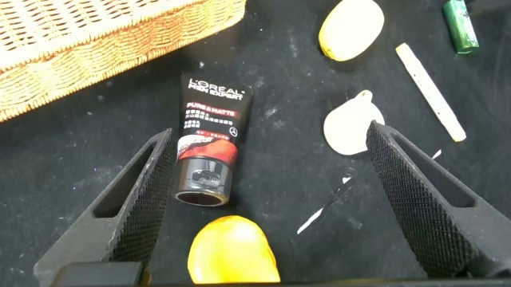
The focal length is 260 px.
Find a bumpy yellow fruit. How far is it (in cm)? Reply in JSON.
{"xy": [231, 258], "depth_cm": 17.9}
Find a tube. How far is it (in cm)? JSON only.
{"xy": [215, 102], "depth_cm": 24.8}
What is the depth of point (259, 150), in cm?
26.9
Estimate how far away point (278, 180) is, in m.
0.267
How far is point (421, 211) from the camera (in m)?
0.084
